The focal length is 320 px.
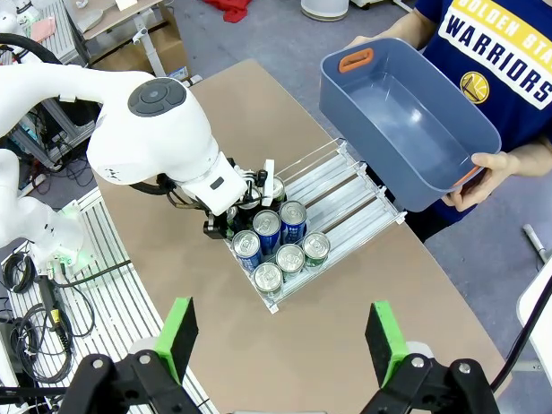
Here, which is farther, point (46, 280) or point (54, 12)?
point (54, 12)

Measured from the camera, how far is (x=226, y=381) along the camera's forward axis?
0.608 m

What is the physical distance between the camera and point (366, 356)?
62.0cm

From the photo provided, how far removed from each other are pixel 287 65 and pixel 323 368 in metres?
2.010

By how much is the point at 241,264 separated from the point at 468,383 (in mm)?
630

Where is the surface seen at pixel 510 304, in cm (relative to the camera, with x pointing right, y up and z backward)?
(140.0, -56.7, -150.6)

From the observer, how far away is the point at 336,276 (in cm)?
69.1

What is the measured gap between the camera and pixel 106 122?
365mm

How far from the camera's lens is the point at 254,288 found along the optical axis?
68.6cm

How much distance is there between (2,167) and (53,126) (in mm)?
1486

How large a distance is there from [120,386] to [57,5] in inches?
99.85

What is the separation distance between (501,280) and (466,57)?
5.306ft

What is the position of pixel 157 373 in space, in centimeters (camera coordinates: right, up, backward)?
(-3.6, -5.1, -8.5)

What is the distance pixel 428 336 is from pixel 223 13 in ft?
9.098

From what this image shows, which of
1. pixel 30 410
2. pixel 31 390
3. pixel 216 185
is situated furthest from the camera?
pixel 30 410

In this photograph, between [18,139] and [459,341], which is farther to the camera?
[18,139]

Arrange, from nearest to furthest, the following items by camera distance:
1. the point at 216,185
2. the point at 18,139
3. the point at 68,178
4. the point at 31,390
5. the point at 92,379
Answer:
the point at 92,379 < the point at 216,185 < the point at 31,390 < the point at 18,139 < the point at 68,178

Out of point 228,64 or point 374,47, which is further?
point 228,64

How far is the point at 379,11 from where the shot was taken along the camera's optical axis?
2397mm

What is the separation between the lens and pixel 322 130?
845 millimetres

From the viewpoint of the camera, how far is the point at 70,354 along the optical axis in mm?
727

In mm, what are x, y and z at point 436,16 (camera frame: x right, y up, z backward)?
(346, 415, -553)

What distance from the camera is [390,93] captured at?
22.95 inches
